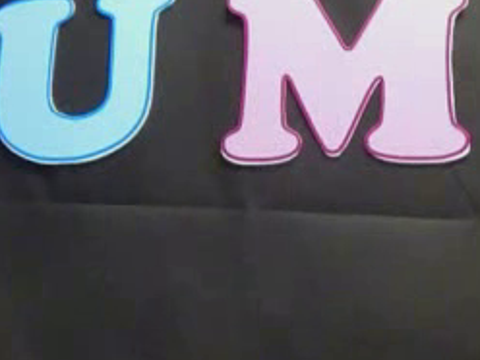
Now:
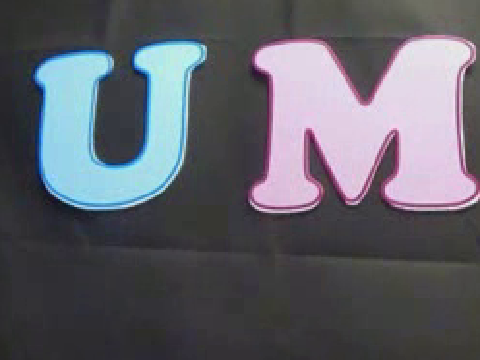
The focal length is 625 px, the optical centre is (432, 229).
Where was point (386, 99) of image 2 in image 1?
[370, 44]
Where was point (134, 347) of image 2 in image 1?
[100, 312]
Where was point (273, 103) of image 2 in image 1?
[249, 48]
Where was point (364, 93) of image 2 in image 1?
[348, 38]
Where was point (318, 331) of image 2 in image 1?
[294, 293]
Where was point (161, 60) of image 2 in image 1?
[127, 3]
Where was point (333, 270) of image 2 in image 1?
[312, 226]
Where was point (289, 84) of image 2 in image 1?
[266, 27]
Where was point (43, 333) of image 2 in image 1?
[3, 299]
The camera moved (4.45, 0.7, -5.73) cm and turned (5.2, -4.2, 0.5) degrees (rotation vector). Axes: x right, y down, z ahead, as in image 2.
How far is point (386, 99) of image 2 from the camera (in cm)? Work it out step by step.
Same point in image 1: (370, 44)
Lens distortion: too large to triangulate
Depth by eye ≈ 97.9 cm
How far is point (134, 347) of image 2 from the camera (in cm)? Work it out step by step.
Same point in image 1: (100, 312)
Lens distortion: too large to triangulate
Depth by eye ≈ 98.3 cm
